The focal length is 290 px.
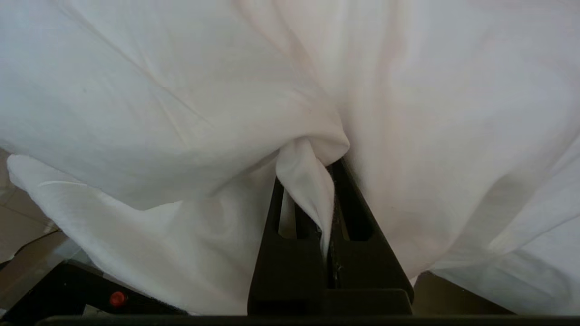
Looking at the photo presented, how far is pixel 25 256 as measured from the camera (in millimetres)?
589

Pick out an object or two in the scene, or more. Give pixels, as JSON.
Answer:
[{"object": "duvet", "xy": [313, 181]}]
